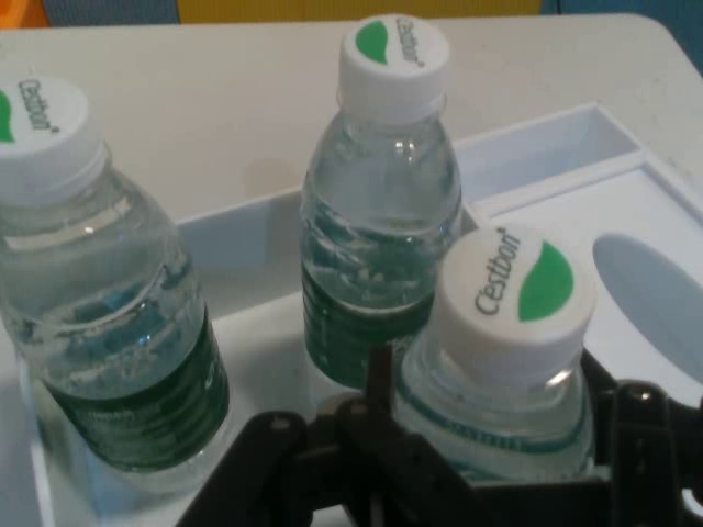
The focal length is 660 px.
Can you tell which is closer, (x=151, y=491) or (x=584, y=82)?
(x=151, y=491)

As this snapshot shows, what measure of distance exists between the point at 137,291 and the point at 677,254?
0.736 ft

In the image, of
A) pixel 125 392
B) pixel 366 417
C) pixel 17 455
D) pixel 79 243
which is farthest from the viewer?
pixel 17 455

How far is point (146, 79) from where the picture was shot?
477mm

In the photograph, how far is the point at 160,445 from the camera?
0.243 metres

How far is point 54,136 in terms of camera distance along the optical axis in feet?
0.512

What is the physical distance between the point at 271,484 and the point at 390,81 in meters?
0.112

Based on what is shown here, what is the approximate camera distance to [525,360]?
0.449 feet

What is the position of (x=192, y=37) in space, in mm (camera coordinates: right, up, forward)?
(-122, 173, 513)

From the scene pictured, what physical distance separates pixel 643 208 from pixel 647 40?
29.2 centimetres

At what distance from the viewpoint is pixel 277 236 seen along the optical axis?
0.318 meters

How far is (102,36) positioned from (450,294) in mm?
461

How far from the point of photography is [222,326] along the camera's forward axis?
34.2 cm

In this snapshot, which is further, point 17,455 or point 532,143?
point 532,143

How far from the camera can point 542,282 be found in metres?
0.142

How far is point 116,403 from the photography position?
21.5cm

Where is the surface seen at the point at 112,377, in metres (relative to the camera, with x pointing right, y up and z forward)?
(-0.074, -0.035, 0.206)

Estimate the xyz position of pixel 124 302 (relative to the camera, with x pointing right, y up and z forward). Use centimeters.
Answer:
(-6.5, -1.1, 19.1)

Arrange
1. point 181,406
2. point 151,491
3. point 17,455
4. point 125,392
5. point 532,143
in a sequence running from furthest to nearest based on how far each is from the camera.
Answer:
point 532,143 → point 17,455 → point 151,491 → point 181,406 → point 125,392

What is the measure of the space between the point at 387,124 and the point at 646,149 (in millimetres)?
186

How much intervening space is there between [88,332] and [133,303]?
0.014 metres

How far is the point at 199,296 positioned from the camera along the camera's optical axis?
8.89 inches
